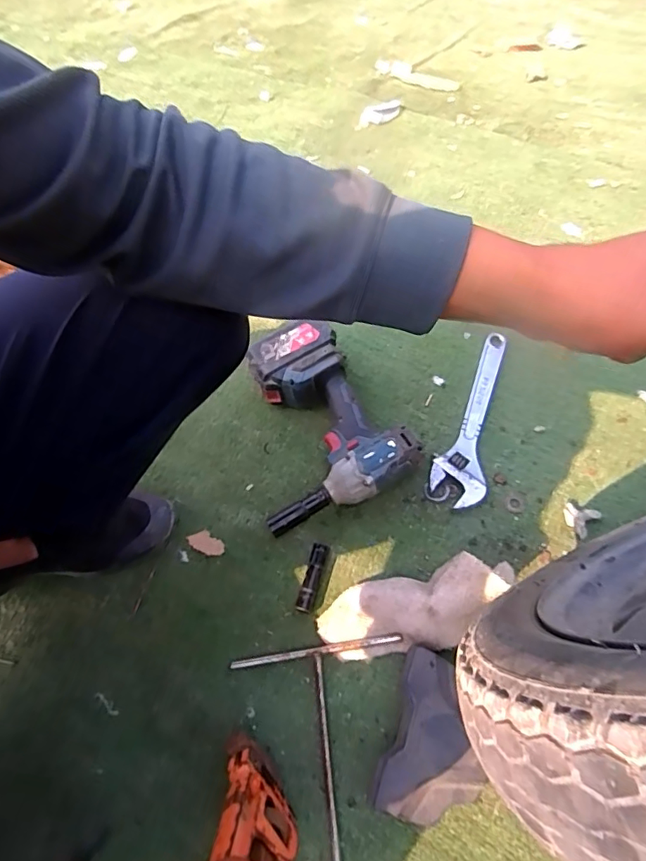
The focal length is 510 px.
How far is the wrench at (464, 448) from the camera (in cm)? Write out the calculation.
Edge pixels: (490, 333), (466, 509)
Actual size parallel to the image plane ≈ 23.9 cm
Size in pixels = √((490 − 466)² + (509 − 333)²) = 178 px
Depth = focal length × actual size / size in pixels = 510 × 23.9 / 178 = 68.5 cm
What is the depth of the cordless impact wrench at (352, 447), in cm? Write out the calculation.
Edge pixels: (283, 325), (357, 505)
Actual size parallel to the image plane ≈ 25.2 cm
Size in pixels = √((357 − 283)² + (505 − 325)²) = 195 px
Depth = focal length × actual size / size in pixels = 510 × 25.2 / 195 = 65.9 cm
